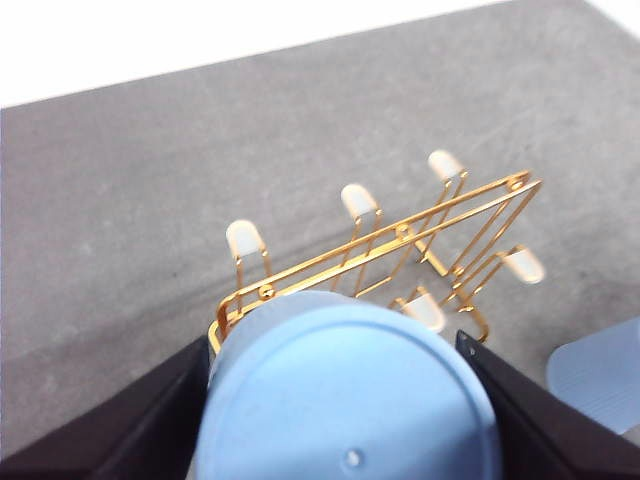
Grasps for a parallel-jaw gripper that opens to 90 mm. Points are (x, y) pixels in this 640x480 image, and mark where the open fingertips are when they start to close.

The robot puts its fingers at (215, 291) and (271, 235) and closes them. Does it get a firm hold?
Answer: Yes

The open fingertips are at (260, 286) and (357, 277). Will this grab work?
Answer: No

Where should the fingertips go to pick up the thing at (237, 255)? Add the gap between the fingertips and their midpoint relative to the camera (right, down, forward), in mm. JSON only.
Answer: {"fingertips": [[215, 262], [279, 256]], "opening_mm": 44, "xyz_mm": [-60, 14, 318]}

